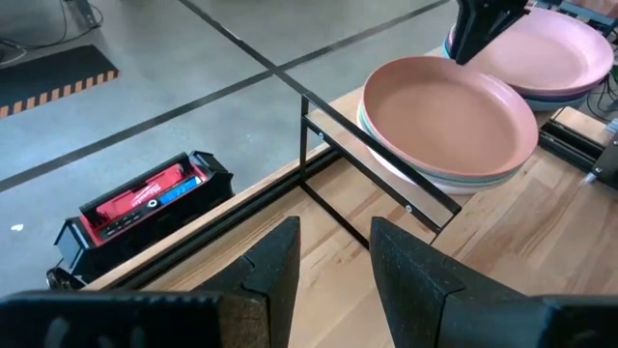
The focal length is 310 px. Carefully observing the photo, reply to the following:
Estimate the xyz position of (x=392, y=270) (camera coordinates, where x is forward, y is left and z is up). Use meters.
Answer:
(0.084, -0.022, -0.025)

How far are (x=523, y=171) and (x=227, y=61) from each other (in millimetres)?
2196

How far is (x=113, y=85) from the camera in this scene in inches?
79.98

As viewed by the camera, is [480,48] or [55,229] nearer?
[480,48]

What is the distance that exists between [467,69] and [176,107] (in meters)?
1.886

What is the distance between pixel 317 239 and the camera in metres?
0.440

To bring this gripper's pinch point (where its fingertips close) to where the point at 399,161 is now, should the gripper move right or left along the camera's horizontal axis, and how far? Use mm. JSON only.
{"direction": "right", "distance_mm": 73}

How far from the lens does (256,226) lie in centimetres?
44.5

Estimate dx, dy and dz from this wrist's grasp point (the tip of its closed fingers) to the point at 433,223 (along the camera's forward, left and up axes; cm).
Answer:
(18.7, -10.6, -2.6)

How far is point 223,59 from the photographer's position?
2.330 meters

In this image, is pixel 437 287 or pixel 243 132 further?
pixel 243 132

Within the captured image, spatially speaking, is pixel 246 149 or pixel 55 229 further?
pixel 246 149

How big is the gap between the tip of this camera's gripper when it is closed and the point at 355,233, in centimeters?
34.9

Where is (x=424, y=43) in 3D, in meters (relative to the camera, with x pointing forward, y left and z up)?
(2.740, -0.999, 1.177)

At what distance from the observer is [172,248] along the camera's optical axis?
15.58 inches

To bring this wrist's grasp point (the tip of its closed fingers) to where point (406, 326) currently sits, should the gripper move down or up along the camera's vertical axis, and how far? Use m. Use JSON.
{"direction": "down", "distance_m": 0.018}

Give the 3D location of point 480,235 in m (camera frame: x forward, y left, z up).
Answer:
(0.463, -0.252, -0.088)

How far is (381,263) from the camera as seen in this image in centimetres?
9.2

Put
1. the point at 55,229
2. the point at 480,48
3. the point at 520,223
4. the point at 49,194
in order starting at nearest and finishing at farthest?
the point at 480,48
the point at 520,223
the point at 55,229
the point at 49,194

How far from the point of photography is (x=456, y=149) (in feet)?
1.096

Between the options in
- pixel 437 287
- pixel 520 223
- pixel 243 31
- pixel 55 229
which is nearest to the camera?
pixel 437 287

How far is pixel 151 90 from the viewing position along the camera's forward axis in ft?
6.671

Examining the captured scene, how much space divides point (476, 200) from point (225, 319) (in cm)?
54.6

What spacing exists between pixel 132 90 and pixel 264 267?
233.6 centimetres

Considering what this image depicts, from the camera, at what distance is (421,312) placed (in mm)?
69

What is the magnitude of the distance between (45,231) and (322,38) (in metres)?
2.305

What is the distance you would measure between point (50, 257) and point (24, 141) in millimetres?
810
